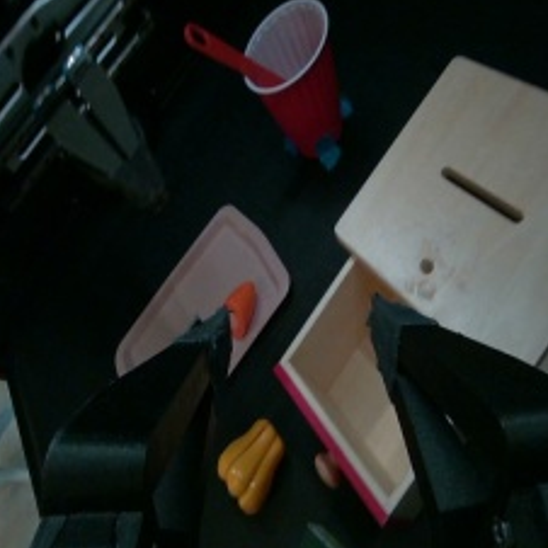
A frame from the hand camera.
- foreground pick, the spot at pixel (187, 352) vs the spot at pixel (88, 258): the spot at pixel (187, 352)
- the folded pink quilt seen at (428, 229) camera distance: not in view
- closer to viewer the spot at pixel (202, 236) vs the spot at pixel (263, 488): the spot at pixel (263, 488)
- box pixel: (457, 233)
